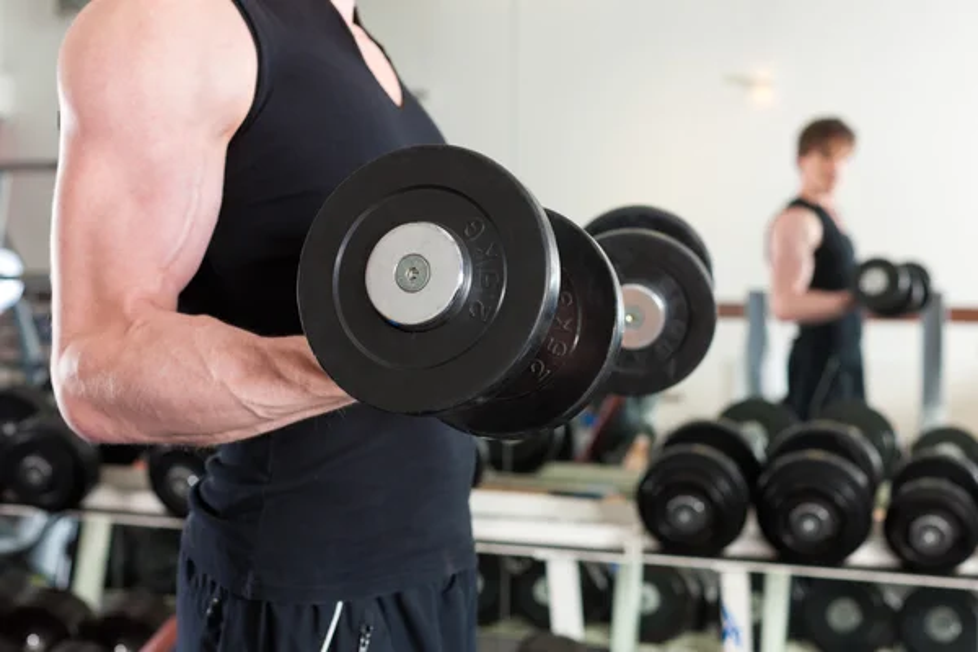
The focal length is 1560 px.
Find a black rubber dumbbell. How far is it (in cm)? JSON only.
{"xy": [823, 483], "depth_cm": 217.3}
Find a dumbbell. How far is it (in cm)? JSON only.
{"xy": [470, 295], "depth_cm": 126.2}
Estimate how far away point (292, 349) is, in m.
1.312
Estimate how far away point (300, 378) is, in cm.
131.0
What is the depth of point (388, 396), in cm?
124.9
